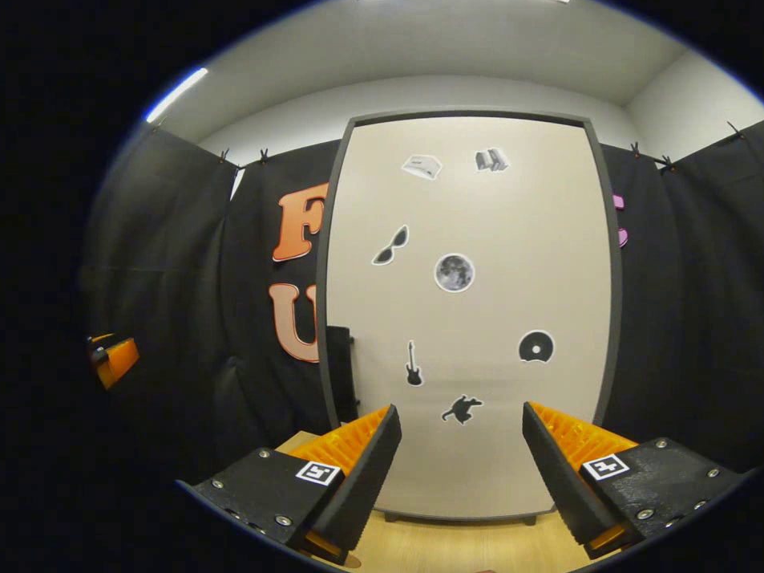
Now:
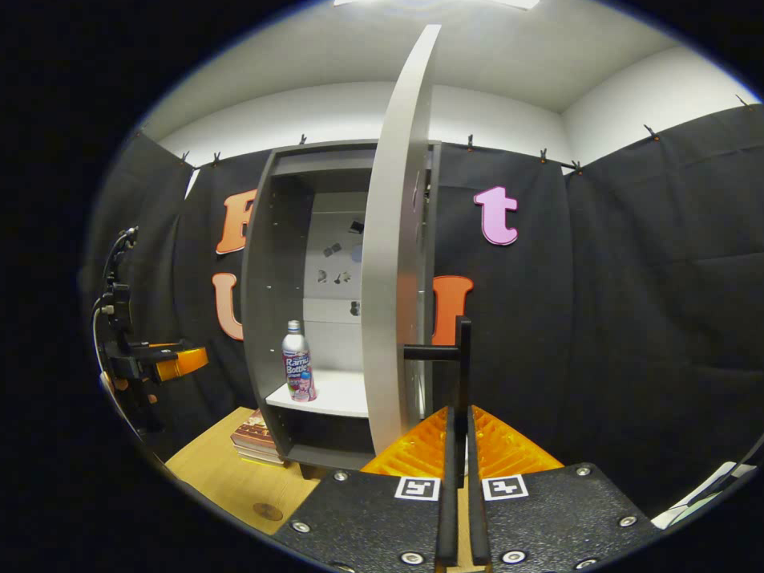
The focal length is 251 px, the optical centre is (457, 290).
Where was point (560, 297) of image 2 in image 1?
[671, 304]
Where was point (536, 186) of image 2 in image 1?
[637, 183]
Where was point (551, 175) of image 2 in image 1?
[648, 171]
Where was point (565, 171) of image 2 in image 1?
[658, 166]
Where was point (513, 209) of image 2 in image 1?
[621, 208]
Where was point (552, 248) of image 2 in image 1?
[662, 251]
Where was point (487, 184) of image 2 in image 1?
hidden
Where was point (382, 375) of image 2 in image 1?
moved
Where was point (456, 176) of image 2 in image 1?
hidden
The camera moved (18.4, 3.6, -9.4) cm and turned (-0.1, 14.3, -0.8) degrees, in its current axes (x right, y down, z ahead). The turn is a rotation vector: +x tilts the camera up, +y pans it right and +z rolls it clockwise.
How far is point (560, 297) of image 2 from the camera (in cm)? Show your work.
In image 1: (671, 304)
Lens distortion: too large to triangulate
Depth ≈ 96.2 cm
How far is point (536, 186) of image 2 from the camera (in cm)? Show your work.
In image 1: (637, 183)
Lens distortion: too large to triangulate
Depth ≈ 100.8 cm
